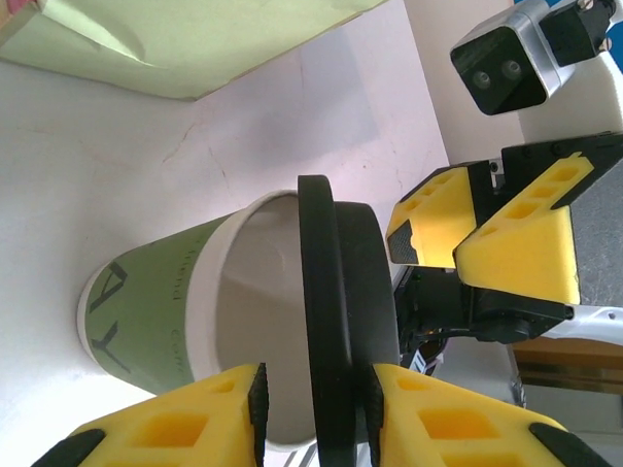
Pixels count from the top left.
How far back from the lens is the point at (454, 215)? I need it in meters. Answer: I'd say 0.211 meters.
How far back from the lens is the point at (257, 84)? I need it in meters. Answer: I'd say 0.298 meters.
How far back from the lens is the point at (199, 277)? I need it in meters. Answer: I'd say 0.120 meters.
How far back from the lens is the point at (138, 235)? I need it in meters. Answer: I'd say 0.211 meters.
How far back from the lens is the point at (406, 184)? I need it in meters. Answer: I'd say 0.499 meters.
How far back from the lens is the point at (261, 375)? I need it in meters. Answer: I'd say 0.089 meters.
